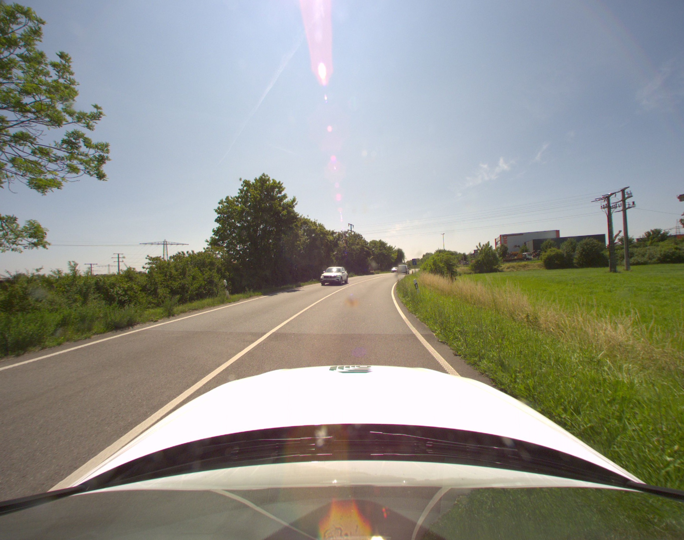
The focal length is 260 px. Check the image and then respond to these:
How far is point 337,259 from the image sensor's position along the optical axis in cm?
4226

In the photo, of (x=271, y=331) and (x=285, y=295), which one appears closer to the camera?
(x=271, y=331)

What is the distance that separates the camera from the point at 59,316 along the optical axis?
5.77m

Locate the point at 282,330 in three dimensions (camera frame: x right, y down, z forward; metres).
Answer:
(-1.61, 1.54, 6.39)

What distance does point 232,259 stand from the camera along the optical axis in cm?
1626

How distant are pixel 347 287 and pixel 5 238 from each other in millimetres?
16430

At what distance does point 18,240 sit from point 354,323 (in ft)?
35.7

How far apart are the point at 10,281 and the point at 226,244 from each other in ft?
38.0

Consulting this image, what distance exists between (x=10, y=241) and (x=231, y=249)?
40.1 feet

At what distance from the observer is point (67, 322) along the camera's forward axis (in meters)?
6.10

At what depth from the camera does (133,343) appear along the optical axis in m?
5.36

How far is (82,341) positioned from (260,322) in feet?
12.3

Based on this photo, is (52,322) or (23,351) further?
(52,322)

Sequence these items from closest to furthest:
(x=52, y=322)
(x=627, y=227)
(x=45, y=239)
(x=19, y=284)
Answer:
1. (x=52, y=322)
2. (x=19, y=284)
3. (x=45, y=239)
4. (x=627, y=227)

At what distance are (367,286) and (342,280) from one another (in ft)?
10.6

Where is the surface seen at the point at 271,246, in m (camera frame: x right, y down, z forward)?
(-6.56, -1.88, 22.20)

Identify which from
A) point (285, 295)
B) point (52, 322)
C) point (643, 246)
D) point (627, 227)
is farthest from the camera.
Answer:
point (643, 246)

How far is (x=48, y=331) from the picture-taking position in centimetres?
531

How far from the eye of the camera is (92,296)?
8.21m

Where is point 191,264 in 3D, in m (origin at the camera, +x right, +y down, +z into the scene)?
(-8.37, -0.21, 13.79)

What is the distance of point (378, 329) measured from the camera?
6.39 meters

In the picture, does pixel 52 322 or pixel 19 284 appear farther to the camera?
pixel 19 284

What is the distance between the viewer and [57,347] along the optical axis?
5.20 metres
